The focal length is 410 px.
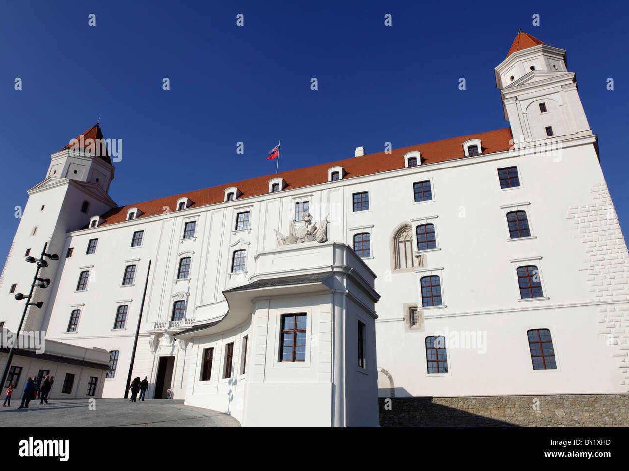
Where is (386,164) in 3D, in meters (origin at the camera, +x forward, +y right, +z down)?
(32.84, 5.72, -5.62)

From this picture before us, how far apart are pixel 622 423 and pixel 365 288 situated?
14323mm

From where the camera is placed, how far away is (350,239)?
2931cm

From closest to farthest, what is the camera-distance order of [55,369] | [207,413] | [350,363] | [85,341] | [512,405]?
1. [350,363]
2. [207,413]
3. [512,405]
4. [55,369]
5. [85,341]

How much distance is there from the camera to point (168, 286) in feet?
112

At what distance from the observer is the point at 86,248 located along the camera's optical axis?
39541 mm

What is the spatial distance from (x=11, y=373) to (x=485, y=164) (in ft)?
105

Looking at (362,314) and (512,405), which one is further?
(512,405)

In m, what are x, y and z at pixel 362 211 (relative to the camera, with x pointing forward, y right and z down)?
(30.00, 3.50, -1.74)

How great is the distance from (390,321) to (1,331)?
23.4 meters

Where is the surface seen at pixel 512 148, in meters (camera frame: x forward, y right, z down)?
(27.29, 13.09, -5.75)

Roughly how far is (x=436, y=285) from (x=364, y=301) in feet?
37.1

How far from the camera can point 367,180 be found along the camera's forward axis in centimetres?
3092

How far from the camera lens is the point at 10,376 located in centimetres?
2405

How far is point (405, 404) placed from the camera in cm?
2233

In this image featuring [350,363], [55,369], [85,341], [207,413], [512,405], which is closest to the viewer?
[350,363]

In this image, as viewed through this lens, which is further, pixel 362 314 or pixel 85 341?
pixel 85 341

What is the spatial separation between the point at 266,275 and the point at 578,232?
19029 mm

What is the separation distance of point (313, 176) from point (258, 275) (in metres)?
21.4

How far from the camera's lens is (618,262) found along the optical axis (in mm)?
22368

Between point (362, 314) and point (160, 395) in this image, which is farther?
point (160, 395)

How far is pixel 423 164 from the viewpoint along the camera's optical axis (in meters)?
29.4

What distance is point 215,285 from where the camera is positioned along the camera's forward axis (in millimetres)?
32535
